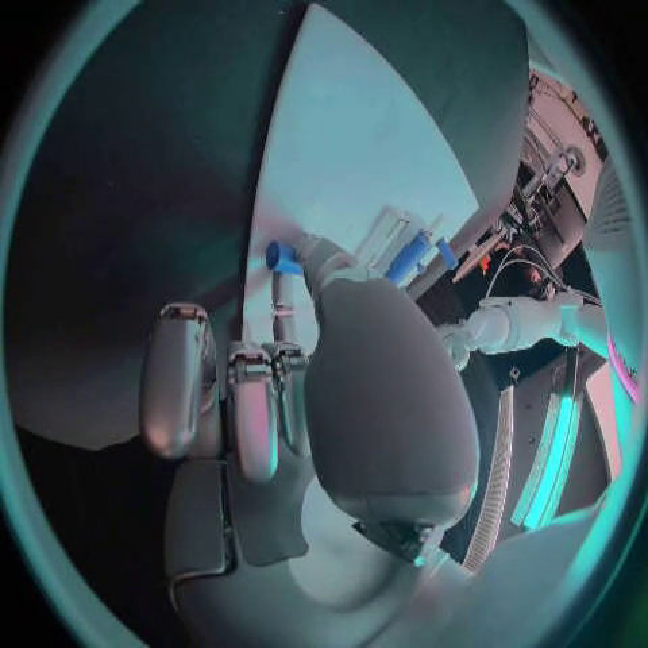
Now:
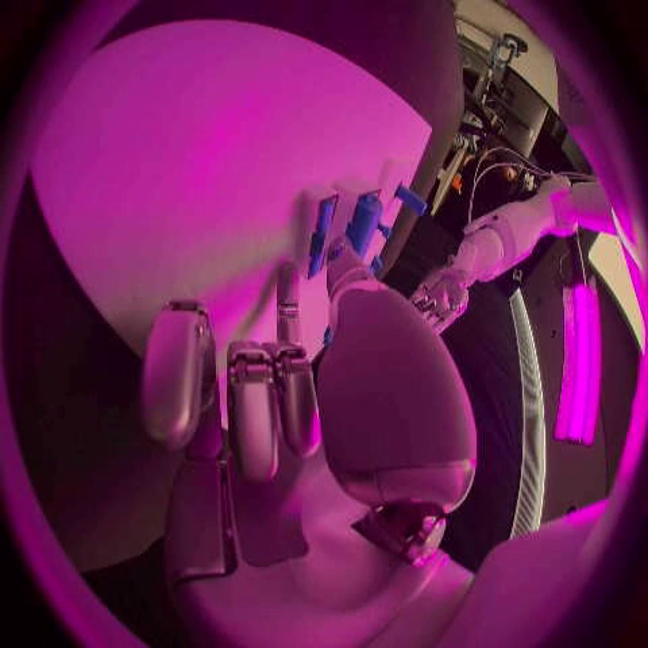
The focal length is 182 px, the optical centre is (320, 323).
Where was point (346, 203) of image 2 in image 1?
[409, 231]
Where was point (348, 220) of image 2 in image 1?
[406, 246]
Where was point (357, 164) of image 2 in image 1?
[422, 206]
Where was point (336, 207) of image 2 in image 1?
[403, 231]
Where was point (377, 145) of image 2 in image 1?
[439, 200]
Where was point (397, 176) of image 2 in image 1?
[443, 230]
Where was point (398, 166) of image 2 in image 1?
[446, 223]
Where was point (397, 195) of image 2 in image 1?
[437, 245]
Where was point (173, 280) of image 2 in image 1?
[301, 203]
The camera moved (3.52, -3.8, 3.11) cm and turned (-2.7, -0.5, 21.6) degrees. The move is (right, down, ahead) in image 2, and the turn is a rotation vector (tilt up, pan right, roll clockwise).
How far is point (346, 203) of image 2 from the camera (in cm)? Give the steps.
In image 1: (409, 231)
Lens distortion: too large to triangulate
Depth ~ 11.8 cm
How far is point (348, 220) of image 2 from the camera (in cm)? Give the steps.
In image 1: (406, 246)
Lens distortion: too large to triangulate
Depth ~ 13.2 cm
